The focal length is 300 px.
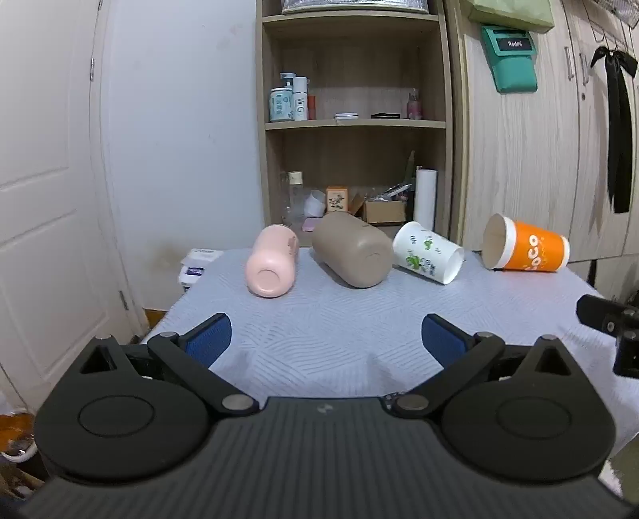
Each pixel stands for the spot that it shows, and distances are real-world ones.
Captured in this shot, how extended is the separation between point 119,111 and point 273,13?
86.3 cm

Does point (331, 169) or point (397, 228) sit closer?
point (397, 228)

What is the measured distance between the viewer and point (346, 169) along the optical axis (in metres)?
1.003

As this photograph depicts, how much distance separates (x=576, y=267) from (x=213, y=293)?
1.024 metres

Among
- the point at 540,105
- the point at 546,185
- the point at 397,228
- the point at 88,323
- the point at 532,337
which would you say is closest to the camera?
the point at 532,337

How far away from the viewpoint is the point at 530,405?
48mm

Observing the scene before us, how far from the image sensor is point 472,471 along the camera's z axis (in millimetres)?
37

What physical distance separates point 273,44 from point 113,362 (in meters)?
0.925

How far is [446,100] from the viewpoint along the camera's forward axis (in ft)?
2.125

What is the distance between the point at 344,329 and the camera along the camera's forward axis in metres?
0.288

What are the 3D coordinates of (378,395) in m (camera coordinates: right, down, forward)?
(0.042, 0.114, 0.203)

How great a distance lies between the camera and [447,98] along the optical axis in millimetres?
644

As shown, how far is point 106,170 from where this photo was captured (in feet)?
3.495

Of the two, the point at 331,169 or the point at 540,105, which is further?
the point at 331,169

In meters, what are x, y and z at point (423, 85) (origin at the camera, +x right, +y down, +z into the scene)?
(0.319, -0.508, 0.804)

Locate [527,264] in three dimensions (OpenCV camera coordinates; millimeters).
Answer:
(301, 27, 361)

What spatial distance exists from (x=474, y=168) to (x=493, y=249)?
13.14 inches

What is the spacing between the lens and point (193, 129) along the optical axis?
1047mm

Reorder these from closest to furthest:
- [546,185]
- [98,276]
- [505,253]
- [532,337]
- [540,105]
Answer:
[532,337]
[505,253]
[540,105]
[546,185]
[98,276]

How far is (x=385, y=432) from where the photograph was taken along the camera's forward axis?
0.050m

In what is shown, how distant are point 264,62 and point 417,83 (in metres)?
0.520

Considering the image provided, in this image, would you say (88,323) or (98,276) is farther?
(98,276)

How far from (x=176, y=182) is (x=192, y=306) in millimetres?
973
